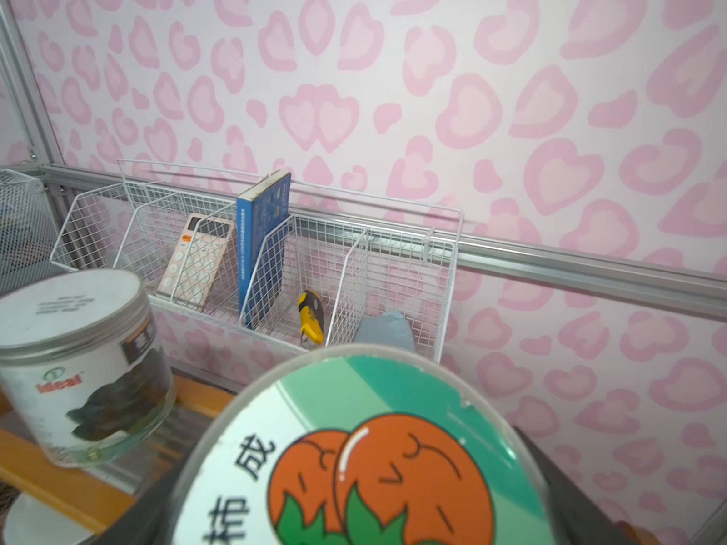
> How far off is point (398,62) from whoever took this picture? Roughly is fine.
36 centimeters.
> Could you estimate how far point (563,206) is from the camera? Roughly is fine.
36 centimeters.
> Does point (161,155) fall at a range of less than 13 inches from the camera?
No.
